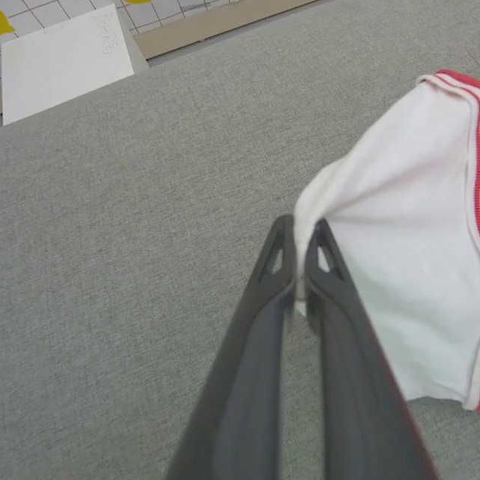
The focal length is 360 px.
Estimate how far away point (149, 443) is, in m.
0.161
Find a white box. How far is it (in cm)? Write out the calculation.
Position in the image: (77, 55)
Endpoints: (2, 85), (130, 34)
Span in pixels = √((130 - 2)² + (85 - 34)²) = 138 px
Real span ≈ 22.4 cm
Depth = focal length × real span / span in pixels = 360 × 22.4 / 138 = 58.4 cm
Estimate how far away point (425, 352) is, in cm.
14.6
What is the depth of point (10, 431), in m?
0.168
